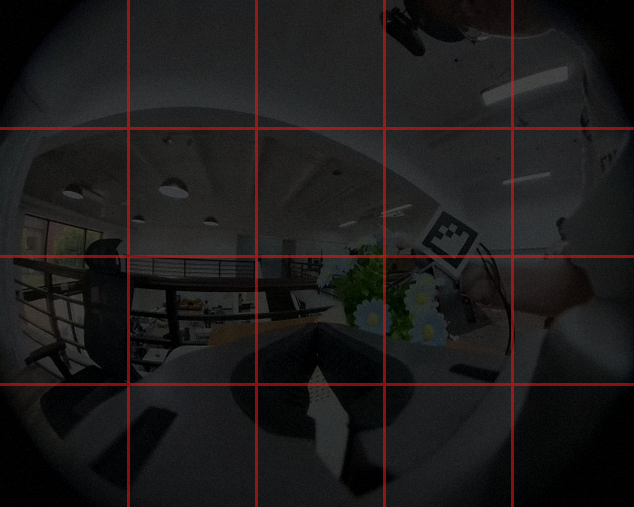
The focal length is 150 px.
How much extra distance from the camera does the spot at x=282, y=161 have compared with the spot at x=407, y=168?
Approximately 207 cm.
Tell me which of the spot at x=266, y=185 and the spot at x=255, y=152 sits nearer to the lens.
The spot at x=255, y=152 is nearer the lens.
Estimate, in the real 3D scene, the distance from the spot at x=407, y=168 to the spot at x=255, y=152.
Around 341 cm, point to point.
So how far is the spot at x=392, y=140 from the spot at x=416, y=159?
Roughly 61 cm in a straight line.
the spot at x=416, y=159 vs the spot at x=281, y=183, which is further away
It would be the spot at x=281, y=183.
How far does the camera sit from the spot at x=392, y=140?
The spot at x=392, y=140 sits about 161 cm away.
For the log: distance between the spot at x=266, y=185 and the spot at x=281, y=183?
57 cm
